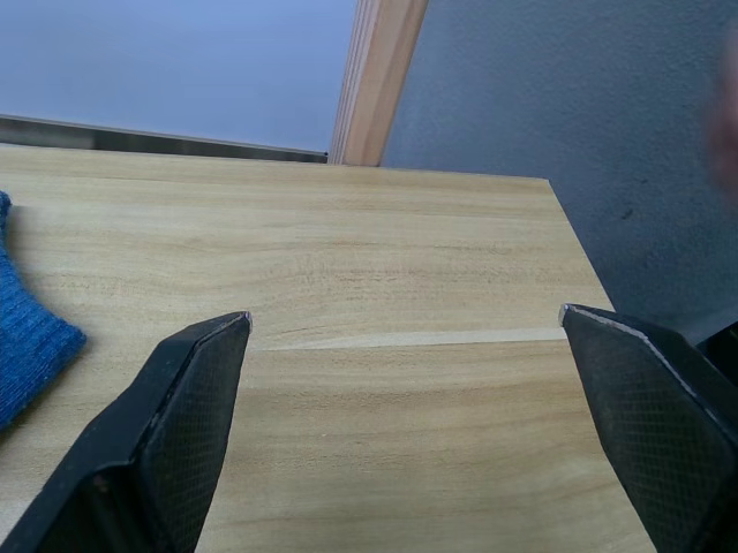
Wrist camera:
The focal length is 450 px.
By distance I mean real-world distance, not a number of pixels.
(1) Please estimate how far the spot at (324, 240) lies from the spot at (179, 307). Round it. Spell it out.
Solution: Seven centimetres
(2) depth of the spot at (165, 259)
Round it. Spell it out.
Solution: Nineteen centimetres
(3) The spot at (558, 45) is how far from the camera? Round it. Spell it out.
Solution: Fifty-five centimetres
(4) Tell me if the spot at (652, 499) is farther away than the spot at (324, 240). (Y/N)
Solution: N
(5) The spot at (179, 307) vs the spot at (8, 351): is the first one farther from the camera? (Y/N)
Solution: Y
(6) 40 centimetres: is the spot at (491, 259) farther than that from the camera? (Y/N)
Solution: N
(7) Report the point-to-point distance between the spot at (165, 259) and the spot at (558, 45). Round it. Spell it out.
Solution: Fifty-six centimetres
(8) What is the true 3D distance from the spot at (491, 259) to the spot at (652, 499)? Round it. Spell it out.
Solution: Fifteen centimetres
